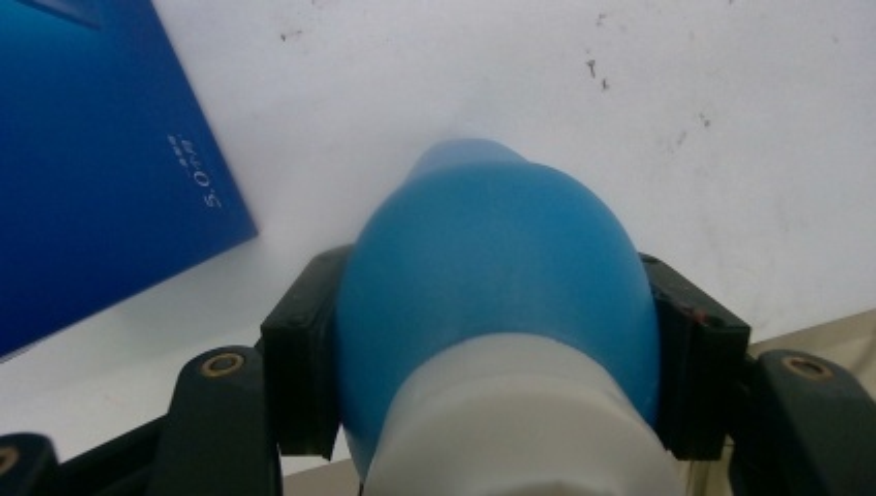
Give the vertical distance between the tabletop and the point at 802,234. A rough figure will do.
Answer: Around 0 mm
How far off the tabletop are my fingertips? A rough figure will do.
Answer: Around 112 mm
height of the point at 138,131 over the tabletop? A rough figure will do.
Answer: Around 51 mm
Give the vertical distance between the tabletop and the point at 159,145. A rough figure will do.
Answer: Around 43 mm
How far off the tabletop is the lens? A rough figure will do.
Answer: Around 221 mm
